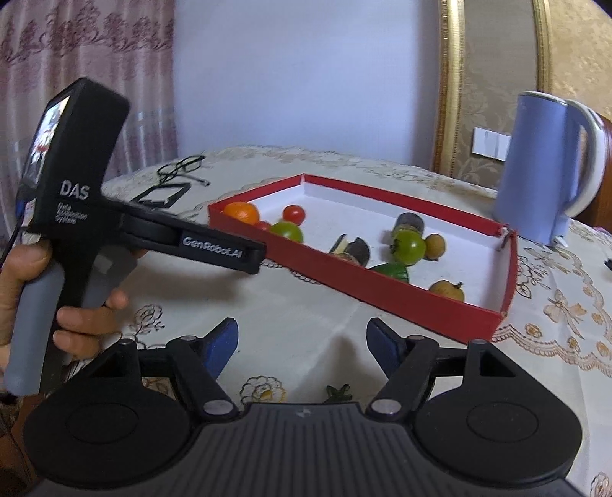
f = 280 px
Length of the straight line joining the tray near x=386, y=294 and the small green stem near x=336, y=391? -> approximately 8.5 cm
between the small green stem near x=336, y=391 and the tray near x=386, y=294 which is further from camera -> the tray
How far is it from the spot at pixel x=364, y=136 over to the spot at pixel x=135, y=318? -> approximately 102.5 cm
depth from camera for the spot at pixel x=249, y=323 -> approximately 20.6 cm
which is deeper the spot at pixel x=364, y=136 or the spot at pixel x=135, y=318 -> the spot at pixel x=364, y=136
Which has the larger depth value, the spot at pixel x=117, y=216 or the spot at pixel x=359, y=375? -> the spot at pixel x=359, y=375
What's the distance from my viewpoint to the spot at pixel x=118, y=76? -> approximately 92.1 cm
